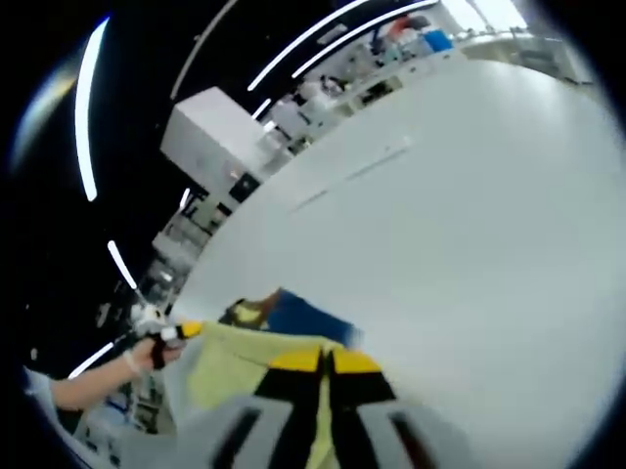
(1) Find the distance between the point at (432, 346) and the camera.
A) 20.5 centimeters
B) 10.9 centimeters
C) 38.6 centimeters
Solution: B
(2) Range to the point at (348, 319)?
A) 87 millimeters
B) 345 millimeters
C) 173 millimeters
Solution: C
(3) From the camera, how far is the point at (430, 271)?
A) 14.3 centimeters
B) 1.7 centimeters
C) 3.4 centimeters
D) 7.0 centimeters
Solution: A
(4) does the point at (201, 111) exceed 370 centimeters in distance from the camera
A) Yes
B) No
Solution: B
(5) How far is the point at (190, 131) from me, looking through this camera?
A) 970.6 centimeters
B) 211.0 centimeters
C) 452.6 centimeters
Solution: B
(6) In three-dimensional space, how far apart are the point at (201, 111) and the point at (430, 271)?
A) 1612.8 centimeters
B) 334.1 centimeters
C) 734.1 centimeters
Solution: B
